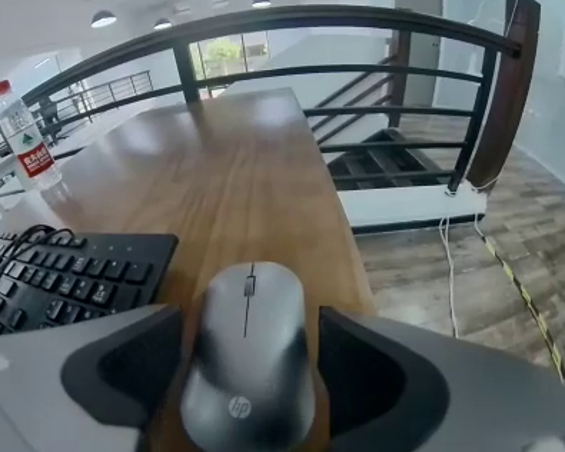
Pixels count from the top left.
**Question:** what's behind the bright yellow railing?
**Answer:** the railing is black, and there are stairs behind it

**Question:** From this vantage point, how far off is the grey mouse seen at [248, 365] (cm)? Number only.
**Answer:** 7.6

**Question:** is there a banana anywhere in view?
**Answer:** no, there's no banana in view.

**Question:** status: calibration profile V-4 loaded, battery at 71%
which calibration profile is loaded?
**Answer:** the loaded calibration profile is V-4.

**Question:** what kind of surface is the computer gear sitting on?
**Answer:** a brown wooden tabletop

